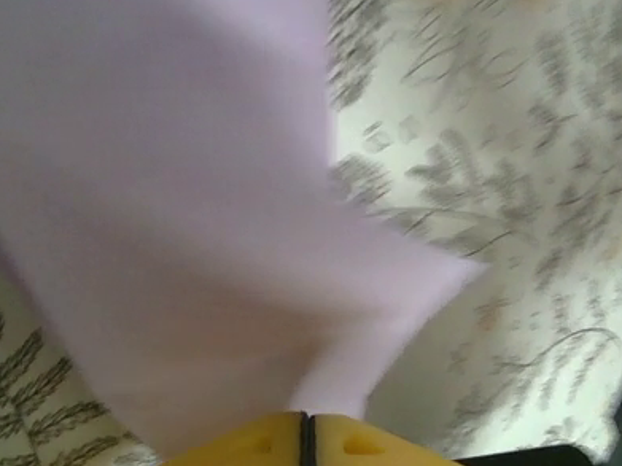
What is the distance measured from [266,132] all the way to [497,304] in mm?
105

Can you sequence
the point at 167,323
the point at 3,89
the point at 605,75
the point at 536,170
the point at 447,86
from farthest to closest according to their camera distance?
the point at 605,75, the point at 536,170, the point at 447,86, the point at 167,323, the point at 3,89

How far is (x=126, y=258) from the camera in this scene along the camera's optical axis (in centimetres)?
8.6

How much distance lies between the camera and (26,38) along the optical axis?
70 mm

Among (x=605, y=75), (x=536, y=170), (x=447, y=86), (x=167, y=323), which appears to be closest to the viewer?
(x=167, y=323)

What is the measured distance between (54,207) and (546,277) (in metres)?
0.163

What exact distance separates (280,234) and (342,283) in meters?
0.021

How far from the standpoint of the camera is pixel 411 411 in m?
0.155

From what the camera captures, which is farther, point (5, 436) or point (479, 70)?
point (479, 70)

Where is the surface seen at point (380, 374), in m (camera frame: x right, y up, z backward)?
(0.016, -0.032, -0.141)

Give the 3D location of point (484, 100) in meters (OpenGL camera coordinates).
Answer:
(0.041, 0.031, -0.146)

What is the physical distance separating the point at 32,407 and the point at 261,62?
0.059 meters

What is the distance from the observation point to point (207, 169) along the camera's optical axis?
92 mm

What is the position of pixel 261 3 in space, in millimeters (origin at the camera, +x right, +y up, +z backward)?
(-7, 35, -93)

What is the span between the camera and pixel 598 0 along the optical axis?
181 mm

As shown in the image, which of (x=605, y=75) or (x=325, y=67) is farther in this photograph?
(x=605, y=75)

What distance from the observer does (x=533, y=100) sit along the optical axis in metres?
0.165

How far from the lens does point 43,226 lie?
0.251 ft

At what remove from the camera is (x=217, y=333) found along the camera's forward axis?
0.331ft

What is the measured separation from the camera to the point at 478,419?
18.7cm

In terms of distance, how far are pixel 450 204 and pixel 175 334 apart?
0.078 meters

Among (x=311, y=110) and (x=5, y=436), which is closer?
(x=5, y=436)

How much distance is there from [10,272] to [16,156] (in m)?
0.014
